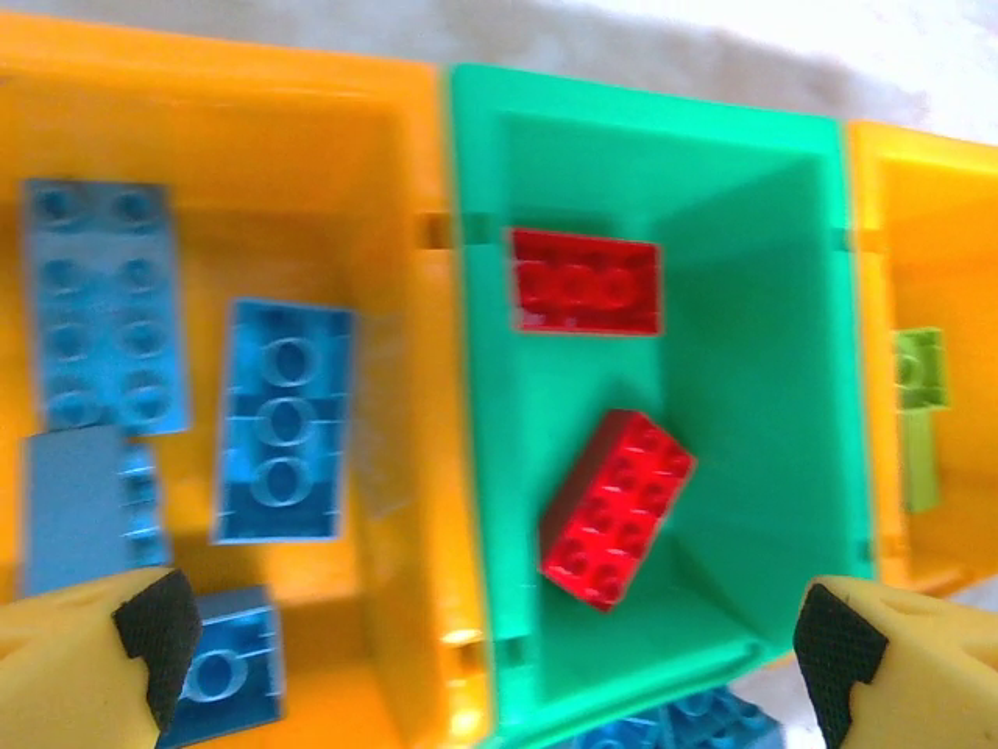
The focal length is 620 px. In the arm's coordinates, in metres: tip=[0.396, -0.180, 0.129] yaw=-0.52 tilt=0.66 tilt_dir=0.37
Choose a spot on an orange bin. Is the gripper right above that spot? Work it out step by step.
Orange bin: pixel (927, 188)
Going straight down, the gripper lands at: (410, 549)
Error right in the picture ≈ 0.186 m
Error up in the picture ≈ 0.108 m
Picture right, in the arm's axes = (cos(yaw), sin(yaw)) = (cos(-0.52), sin(-0.52)) = (0.868, -0.497)
Picture up, in the arm's axes = (-sin(yaw), cos(yaw)) = (0.497, 0.868)
Move = error right * picture right + error up * picture up = 0.186 * (0.868, -0.497) + 0.108 * (0.497, 0.868) = (0.215, 0.001) m
Target = tip + move = (0.396, -0.180) + (0.215, 0.001) = (0.611, -0.179) m
Length of the move = sqrt(0.215^2 + 0.001^2) = 0.215 m
Lined up (within 0.02 m)? 0.215 >= 0.02, so no
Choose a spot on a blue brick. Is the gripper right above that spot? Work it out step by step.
Blue brick: pixel (99, 237)
Going straight down, the gripper lands at: (410, 549)
Error right in the picture ≈ -0.064 m
Error up in the picture ≈ 0.070 m
Picture right, in the arm's axes = (cos(yaw), sin(yaw)) = (cos(-0.52), sin(-0.52)) = (0.868, -0.497)
Picture up, in the arm's axes = (-sin(yaw), cos(yaw)) = (0.497, 0.868)
Move = error right * picture right + error up * picture up = -0.064 * (0.868, -0.497) + 0.070 * (0.497, 0.868) = (-0.021, 0.093) m
Target = tip + move = (0.396, -0.180) + (-0.021, 0.093) = (0.375, -0.087) m
Length of the move = sqrt((-0.021)^2 + 0.093^2) = 0.095 m
Lined up (within 0.02 m)? 0.095 >= 0.02, so no
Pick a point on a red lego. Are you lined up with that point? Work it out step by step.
Red lego: pixel (601, 523)
Going straight down, the gripper lands at: (410, 549)
Error right in the picture ≈ 0.081 m
Error up in the picture ≈ -0.008 m, after correcting for the viewing angle (in raw pixels, the point is above the landing spot)
Picture right, in the arm's axes = (cos(yaw), sin(yaw)) = (cos(-0.52), sin(-0.52)) = (0.868, -0.497)
Picture up, in the arm's axes = (-sin(yaw), cos(yaw)) = (0.497, 0.868)
Move = error right * picture right + error up * picture up = 0.081 * (0.868, -0.497) + (-0.008) * (0.497, 0.868) = (0.066, -0.047) m
Target = tip + move = (0.396, -0.180) + (0.066, -0.047) = (0.462, -0.227) m
Length of the move = sqrt(0.066^2 + (-0.047)^2) = 0.081 m
Lined up (within 0.02 m)? 0.081 >= 0.02, so no
